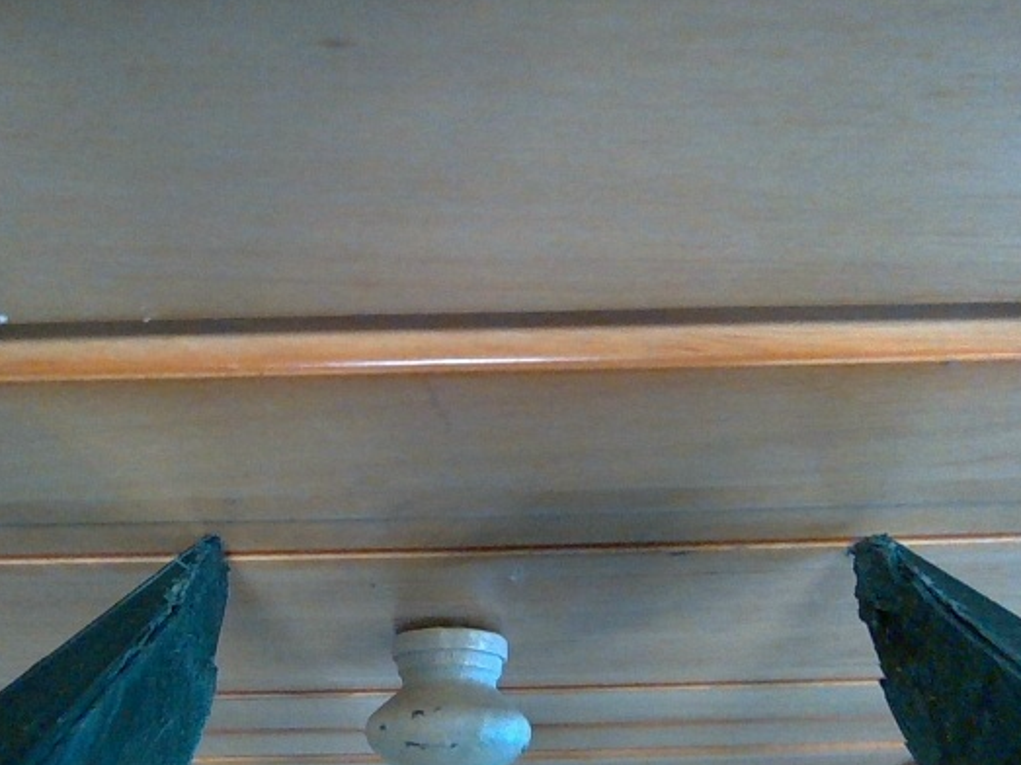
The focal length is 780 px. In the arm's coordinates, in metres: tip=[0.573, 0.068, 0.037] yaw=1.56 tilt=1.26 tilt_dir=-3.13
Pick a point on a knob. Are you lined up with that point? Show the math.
Knob: at (448, 721)
Spot straight below the gripper: (523, 550)
Error right in the picture ≈ -0.011 m
Error up in the picture ≈ -0.014 m
Picture right, in the arm's axes = (cos(yaw), sin(yaw)) = (cos(1.56), sin(1.56)) = (0.011, 1.000)
Picture up, in the arm's axes = (-sin(yaw), cos(yaw)) = (-1.000, 0.011)
Move = error right * picture right + error up * picture up = -0.011 * (0.011, 1.000) + (-0.014) * (-1.000, 0.011) = (0.014, -0.011) m
Target = tip + move = (0.573, 0.068) + (0.014, -0.011) = (0.587, 0.057) m
Length of the move = sqrt(0.014^2 + (-0.011)^2) = 0.018 m
Lined up (within 0.02 m)? 0.018 < 0.02, so yes
